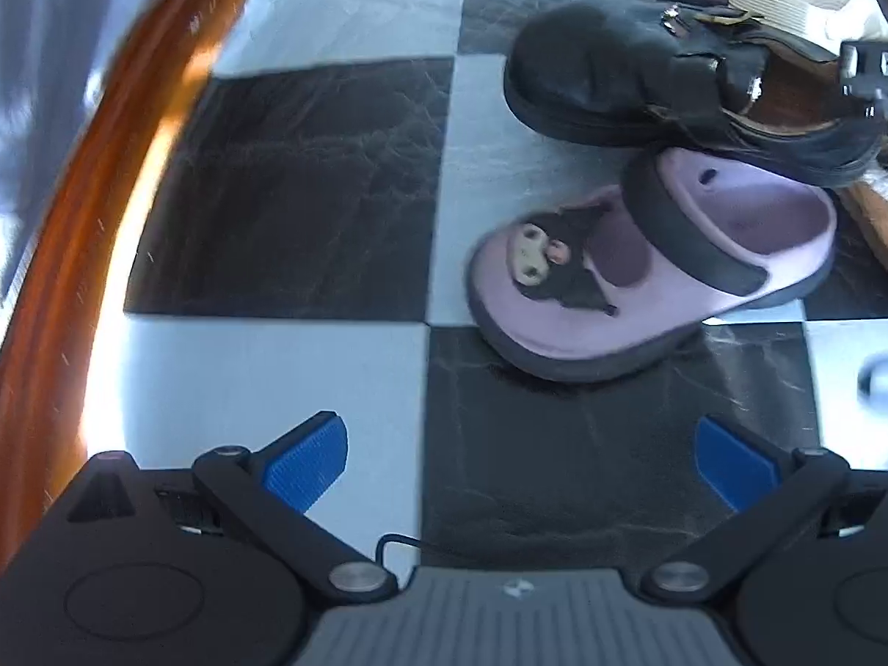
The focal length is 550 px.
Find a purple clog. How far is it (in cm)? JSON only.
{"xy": [659, 271], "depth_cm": 31.1}
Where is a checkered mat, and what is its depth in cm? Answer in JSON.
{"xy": [292, 190], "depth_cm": 41.8}
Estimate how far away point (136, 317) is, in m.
0.368
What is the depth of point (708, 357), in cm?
35.5
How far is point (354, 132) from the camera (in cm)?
44.4
